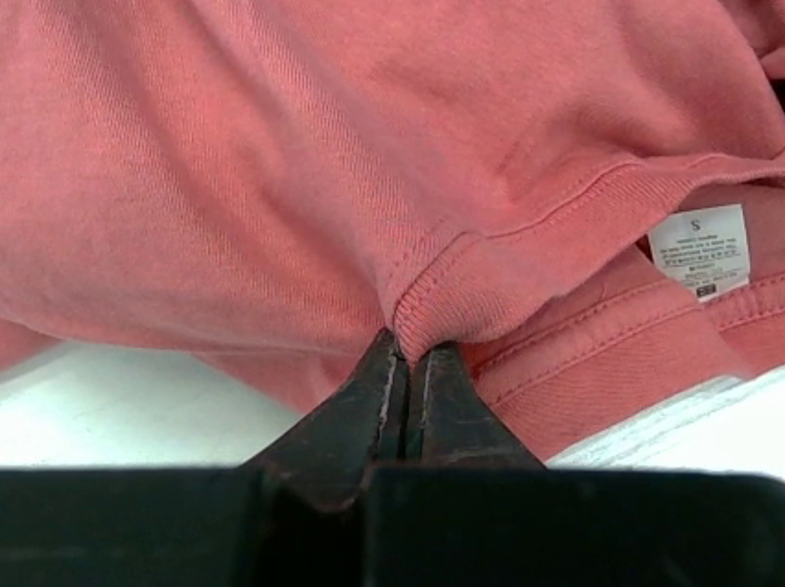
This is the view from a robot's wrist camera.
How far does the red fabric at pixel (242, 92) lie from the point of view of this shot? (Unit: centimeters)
15.9 centimeters
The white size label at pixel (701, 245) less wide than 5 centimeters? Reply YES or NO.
YES
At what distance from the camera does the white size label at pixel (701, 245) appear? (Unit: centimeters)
19.5 centimeters
